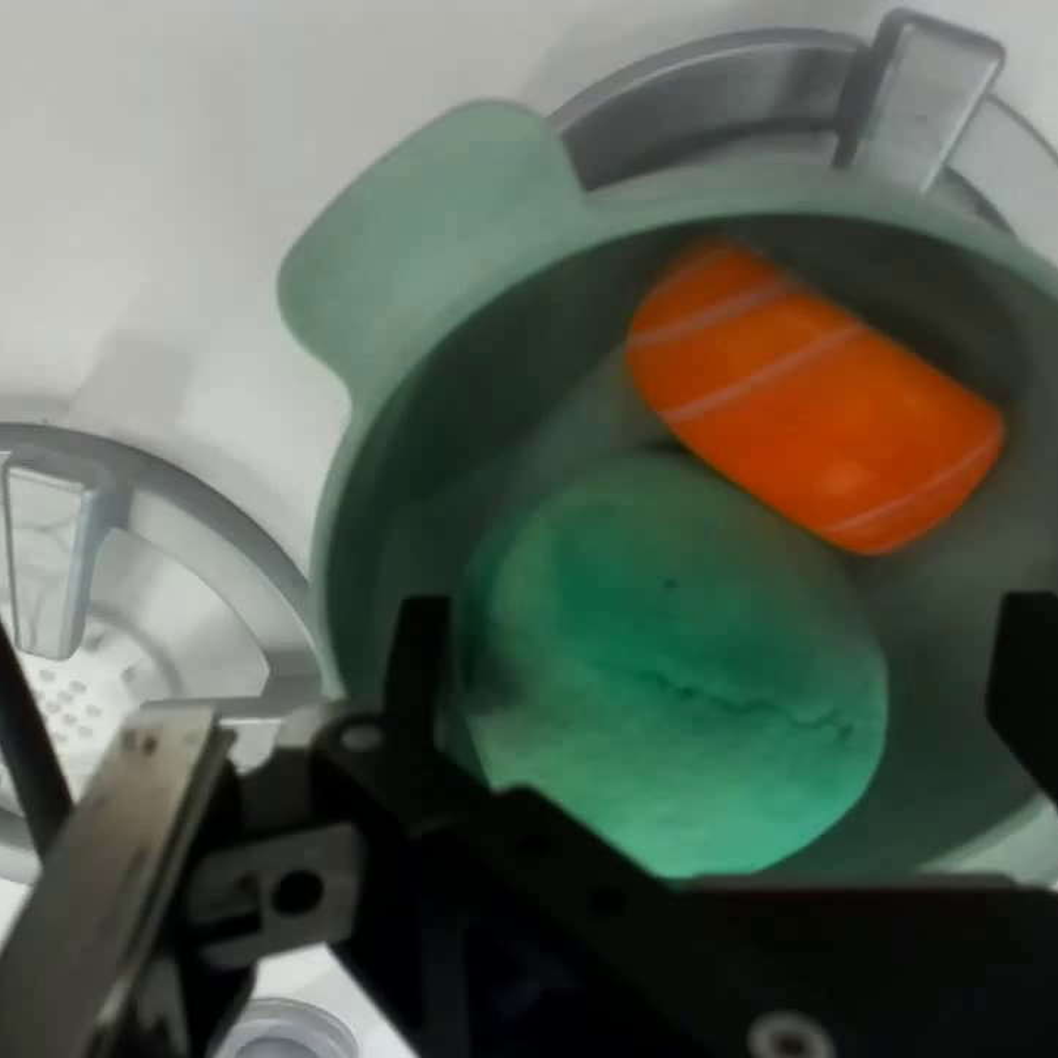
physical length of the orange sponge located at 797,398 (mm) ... 53
